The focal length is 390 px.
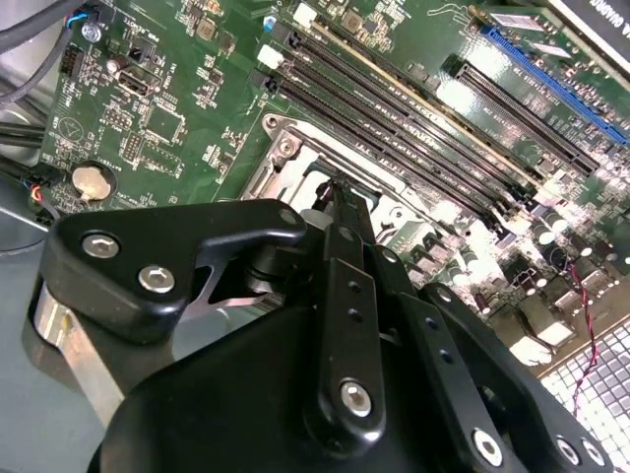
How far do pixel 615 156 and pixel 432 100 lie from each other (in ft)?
0.337

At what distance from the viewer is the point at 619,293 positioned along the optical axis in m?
0.216

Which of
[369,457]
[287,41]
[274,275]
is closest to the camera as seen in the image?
[369,457]

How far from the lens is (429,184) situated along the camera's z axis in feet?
0.674

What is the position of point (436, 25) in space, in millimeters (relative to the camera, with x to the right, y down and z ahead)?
(53, -91, 168)

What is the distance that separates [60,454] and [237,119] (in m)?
0.203

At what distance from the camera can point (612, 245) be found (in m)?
0.225

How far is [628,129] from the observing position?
173mm

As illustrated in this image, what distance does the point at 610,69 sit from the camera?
0.111m

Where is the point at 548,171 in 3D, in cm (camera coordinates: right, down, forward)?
(12.3, -3.2, 20.3)

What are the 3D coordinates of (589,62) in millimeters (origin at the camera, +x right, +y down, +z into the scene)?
(80, -50, 112)

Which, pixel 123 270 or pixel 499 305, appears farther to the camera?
pixel 499 305

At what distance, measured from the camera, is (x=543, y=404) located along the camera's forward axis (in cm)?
8.8

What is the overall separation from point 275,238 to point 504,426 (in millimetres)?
72

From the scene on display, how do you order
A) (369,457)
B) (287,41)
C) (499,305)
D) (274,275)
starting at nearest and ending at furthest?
(369,457) → (274,275) → (287,41) → (499,305)

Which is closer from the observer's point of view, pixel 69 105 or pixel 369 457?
pixel 369 457

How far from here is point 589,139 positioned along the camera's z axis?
0.635ft

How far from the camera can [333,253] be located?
0.108 meters

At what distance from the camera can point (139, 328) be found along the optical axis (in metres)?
0.070

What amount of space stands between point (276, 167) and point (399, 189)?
6.7 cm

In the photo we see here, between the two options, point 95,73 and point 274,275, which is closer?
point 274,275

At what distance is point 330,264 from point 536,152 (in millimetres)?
156

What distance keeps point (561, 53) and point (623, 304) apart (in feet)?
0.522
